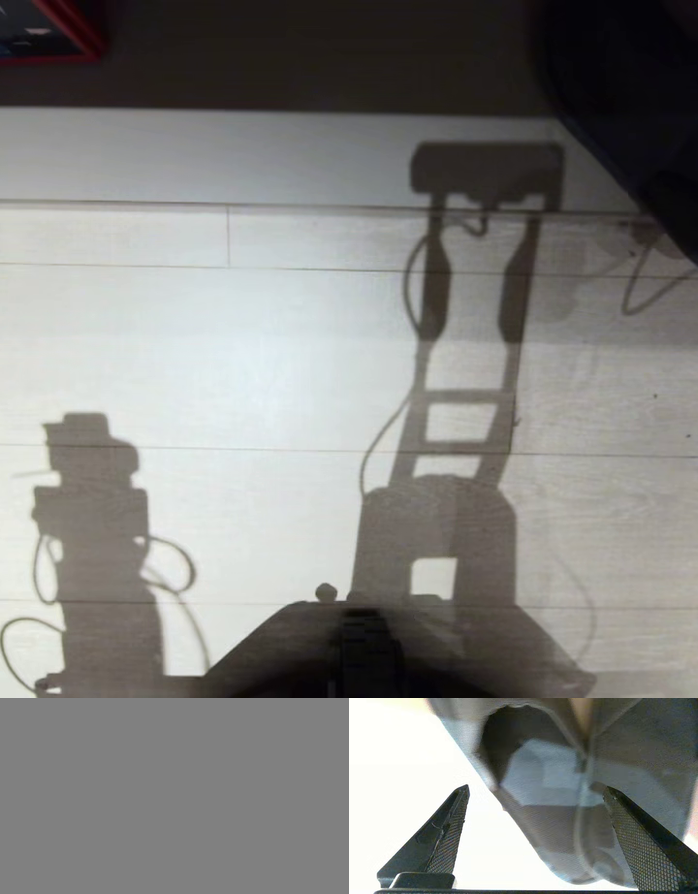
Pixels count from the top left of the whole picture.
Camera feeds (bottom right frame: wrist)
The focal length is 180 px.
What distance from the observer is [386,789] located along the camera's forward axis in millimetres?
253

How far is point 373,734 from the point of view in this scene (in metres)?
0.17

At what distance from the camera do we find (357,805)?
259mm

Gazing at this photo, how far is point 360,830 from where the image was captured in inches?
10.33

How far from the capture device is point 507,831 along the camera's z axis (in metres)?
0.24

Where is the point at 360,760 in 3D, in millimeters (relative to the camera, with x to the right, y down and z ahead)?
(-159, -34, 171)

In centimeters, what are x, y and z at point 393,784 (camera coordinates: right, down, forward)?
(-18.8, -1.6, 25.1)

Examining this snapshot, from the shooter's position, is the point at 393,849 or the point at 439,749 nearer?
the point at 439,749

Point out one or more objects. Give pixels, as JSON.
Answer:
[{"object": "light blue-grey slippers", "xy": [556, 779]}]

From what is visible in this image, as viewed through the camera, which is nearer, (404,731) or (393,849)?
(404,731)

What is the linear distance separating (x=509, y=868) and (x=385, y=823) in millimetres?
195

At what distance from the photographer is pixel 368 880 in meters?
0.27

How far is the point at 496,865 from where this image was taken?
250mm

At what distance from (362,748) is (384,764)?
2.7 cm

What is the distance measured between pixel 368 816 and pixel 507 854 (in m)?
0.21

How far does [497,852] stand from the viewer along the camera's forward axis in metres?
0.25

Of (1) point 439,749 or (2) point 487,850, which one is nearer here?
(1) point 439,749
